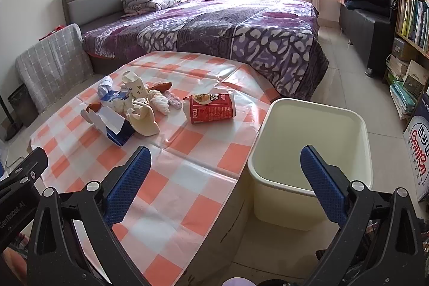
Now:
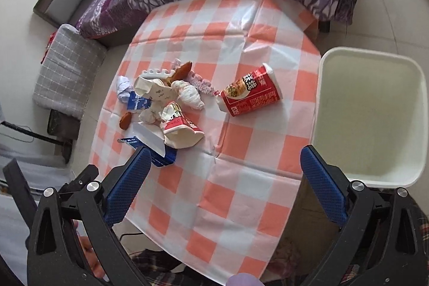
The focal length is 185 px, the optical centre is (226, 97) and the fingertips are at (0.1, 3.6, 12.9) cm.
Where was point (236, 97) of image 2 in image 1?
[200, 102]
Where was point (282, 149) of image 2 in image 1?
[224, 152]
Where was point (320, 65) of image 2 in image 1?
[270, 105]
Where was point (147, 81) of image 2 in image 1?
[135, 75]
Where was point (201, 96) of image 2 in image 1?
[169, 106]
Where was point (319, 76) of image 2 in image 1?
[268, 112]
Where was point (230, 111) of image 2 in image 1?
[190, 113]
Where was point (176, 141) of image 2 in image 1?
[135, 123]
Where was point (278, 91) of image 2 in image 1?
[233, 109]
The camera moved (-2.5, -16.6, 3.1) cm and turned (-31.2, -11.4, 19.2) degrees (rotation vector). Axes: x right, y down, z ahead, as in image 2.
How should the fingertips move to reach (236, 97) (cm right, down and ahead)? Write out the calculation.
Same point in image 1: (200, 102)
Lens distortion: small
Without the rotation = (200, 102) rotated by (31.2, 11.4, -19.2) degrees = (221, -3)
Disparity in y = -3 − 97 = -100 px
Pixels from centre = -3 − 97 = -100 px
Depth = (focal length × move down − pixels from centre × move ahead) / disparity = (185 × (-16.6) − (-100) × 3.1) / (-100) = (-3071 − (-310)) / (-100) = -2761 / (-100) = 27.6 cm
Right of the camera = (x − centre x) × depth / focal length = (236 − 226) × 27.6 / 185 = 1.5 cm
Down from the camera = (y − centre y) × depth / focal length = (97 − 97) × 27.6 / 185 = 0.0 cm
Offset = (right, down, depth) − fingertips = (1.5, 0.0, 27.6) − (0.1, 3.6, 12.9) = (1.4, -3.6, 14.7) cm
Is that point where the fingertips would close? no
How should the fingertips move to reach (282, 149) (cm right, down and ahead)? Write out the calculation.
Same point in image 1: (224, 152)
Lens distortion: small
Without the rotation = (224, 152) rotated by (31.2, 11.4, -19.2) degrees = (263, 41)
Disparity in y = 41 − 149 = -108 px
Pixels from centre = 41 − 97 = -56 px
Depth = (focal length × move down − pixels from centre × move ahead) / disparity = (185 × (-16.6) − (-56) × 3.1) / (-108) = (-3071 − (-173.6)) / (-108) = -2897.4 / (-108) = 26.8 cm
Right of the camera ≈ 8.6 cm
Down from the camera ≈ 8.1 cm
Offset = (right, down, depth) − fingertips = (8.6, 8.1, 26.8) − (0.1, 3.6, 12.9) = (8.5, 4.5, 13.9) cm
Is that point where the fingertips would close? no
